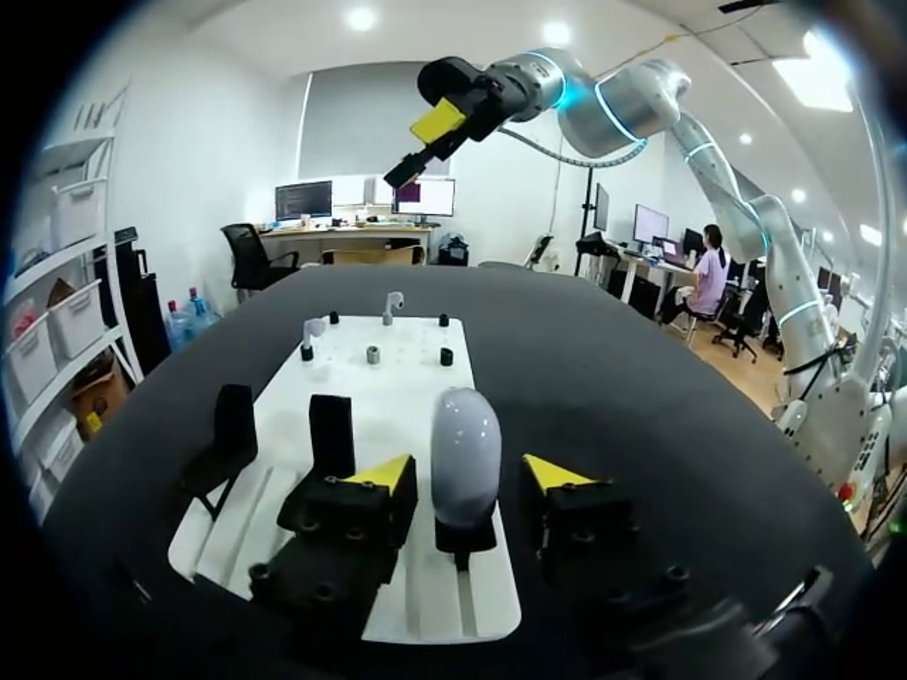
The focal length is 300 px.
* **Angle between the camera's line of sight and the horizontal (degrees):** 25 deg
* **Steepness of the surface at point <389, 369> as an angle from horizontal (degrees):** 1 deg
